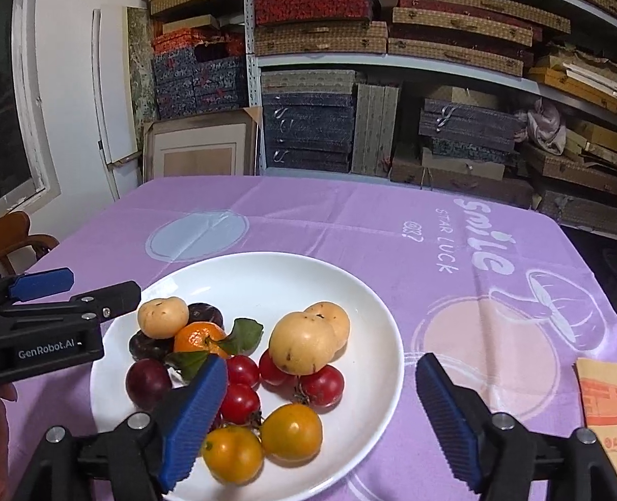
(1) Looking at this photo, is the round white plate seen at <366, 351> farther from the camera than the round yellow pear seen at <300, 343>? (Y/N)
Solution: Y
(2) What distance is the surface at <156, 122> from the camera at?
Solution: 136.5 cm
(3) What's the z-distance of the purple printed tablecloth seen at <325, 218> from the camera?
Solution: 48.4 cm
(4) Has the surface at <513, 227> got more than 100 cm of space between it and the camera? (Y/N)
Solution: N
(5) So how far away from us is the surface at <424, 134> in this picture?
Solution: 111.3 cm
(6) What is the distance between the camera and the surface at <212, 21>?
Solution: 126.3 cm
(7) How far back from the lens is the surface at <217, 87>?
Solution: 130.7 cm
